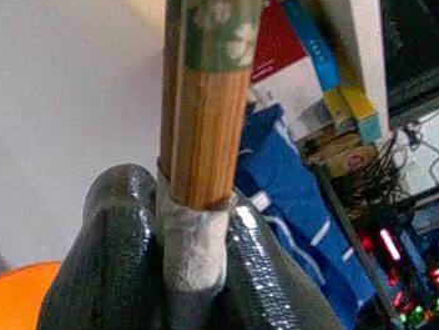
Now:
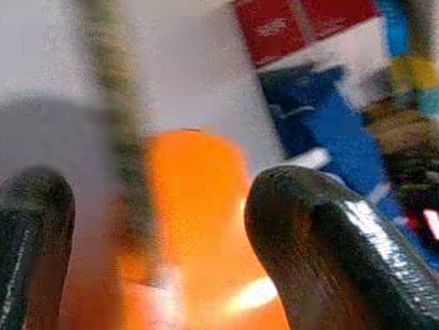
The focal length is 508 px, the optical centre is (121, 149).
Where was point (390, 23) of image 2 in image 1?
[320, 60]
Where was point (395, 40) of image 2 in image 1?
[327, 75]
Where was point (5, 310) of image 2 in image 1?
on the gripper
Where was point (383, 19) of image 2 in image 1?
[312, 57]
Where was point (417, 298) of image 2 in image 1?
on the gripper
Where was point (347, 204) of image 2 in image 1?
on the gripper
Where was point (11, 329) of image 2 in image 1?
on the gripper
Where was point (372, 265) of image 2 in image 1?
on the gripper
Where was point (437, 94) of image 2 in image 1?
[371, 122]
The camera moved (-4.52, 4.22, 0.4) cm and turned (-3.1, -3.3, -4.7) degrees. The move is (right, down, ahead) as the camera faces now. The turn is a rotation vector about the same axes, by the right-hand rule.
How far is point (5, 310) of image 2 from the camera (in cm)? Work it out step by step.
Same point in image 1: it moves with the camera, so can't triangulate
Depth ≈ 6.2 cm
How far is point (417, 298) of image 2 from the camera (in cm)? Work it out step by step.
Same point in image 1: it moves with the camera, so can't triangulate
Depth ≈ 6.0 cm
